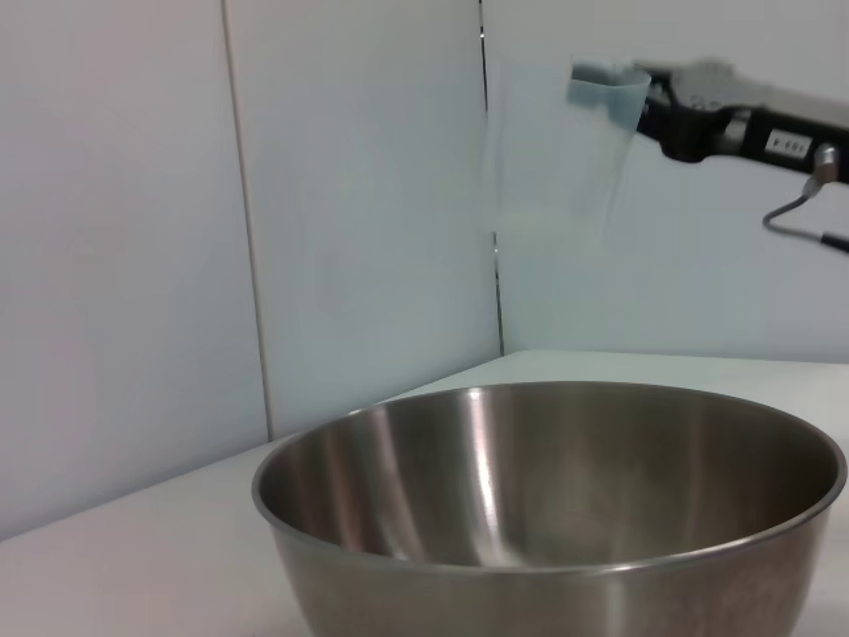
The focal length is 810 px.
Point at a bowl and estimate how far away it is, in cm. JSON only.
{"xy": [557, 531], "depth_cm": 38.4}
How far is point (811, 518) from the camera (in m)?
0.236
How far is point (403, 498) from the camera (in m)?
0.378
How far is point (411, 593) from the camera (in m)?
0.226
